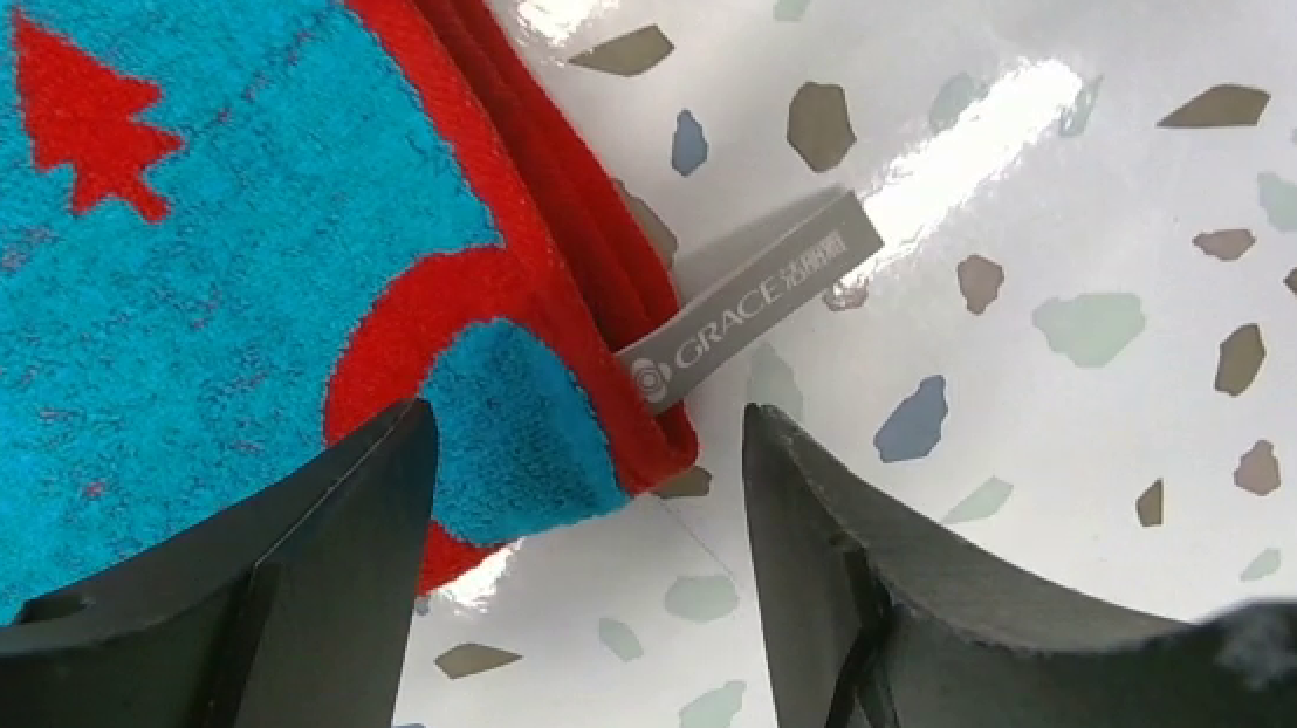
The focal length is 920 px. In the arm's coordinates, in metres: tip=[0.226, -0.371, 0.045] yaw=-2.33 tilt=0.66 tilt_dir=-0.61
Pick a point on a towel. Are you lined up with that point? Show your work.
Towel: at (232, 186)
Where the gripper would land if lowered straight down: (597, 392)
Error right in the image ≈ -0.067 m
Error up in the image ≈ 0.034 m
Image right, in the arm's axes = (cos(yaw), sin(yaw)) = (cos(-2.33), sin(-2.33)) = (-0.688, -0.725)
Image up, in the arm's axes = (-sin(yaw), cos(yaw)) = (0.725, -0.688)
Move = error right × image right + error up × image up = -0.067 × (-0.688, -0.725) + 0.034 × (0.725, -0.688) = (0.071, 0.025) m
New position = tip + move = (0.226, -0.371) + (0.071, 0.025) = (0.297, -0.346) m
Distance to move = √(0.071² + 0.025²) = 0.075 m
Lined up (within 0.02 m)? 0.075 ≥ 0.02, so no
